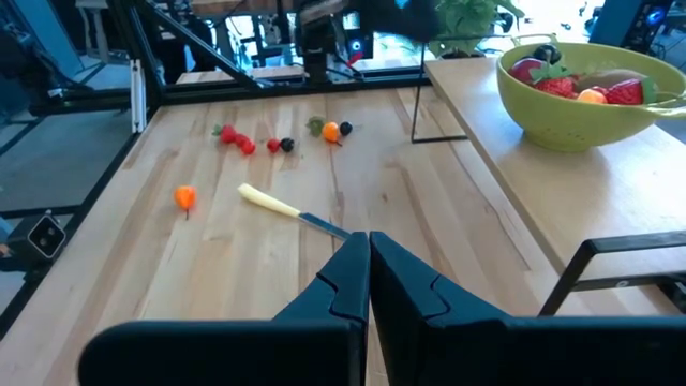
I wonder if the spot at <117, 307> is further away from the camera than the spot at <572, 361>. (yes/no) yes
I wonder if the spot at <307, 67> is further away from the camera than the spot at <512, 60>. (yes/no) yes
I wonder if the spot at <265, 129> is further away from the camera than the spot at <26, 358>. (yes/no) yes
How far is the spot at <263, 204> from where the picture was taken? approx. 507mm
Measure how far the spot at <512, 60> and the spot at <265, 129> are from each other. approx. 460mm
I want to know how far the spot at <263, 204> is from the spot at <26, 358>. approx. 300mm
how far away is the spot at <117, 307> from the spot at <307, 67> approx. 583mm
